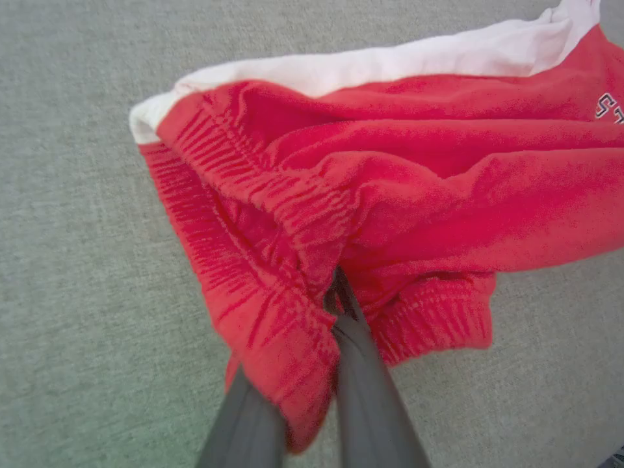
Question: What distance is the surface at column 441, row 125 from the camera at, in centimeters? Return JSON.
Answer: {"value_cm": 12.7}

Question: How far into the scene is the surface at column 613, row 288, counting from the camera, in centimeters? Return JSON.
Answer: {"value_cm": 15.6}

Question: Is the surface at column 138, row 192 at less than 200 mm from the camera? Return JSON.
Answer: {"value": true}

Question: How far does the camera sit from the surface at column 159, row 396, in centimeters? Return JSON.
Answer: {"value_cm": 10.0}

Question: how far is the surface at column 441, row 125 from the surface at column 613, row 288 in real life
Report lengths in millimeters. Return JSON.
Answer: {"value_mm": 132}

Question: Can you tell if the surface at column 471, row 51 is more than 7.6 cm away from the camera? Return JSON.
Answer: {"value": true}

